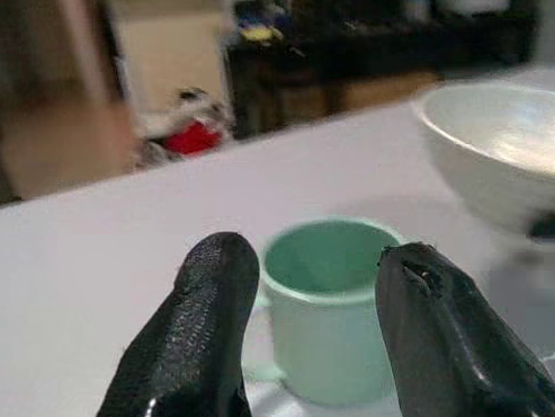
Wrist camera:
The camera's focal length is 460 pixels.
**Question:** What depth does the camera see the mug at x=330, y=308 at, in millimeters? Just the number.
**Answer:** 234

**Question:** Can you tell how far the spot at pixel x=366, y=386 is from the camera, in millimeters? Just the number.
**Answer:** 267

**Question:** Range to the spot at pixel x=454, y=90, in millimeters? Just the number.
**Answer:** 350

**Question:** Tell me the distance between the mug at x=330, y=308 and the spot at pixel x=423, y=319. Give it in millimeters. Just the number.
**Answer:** 165

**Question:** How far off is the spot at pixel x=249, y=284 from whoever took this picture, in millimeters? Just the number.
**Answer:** 88

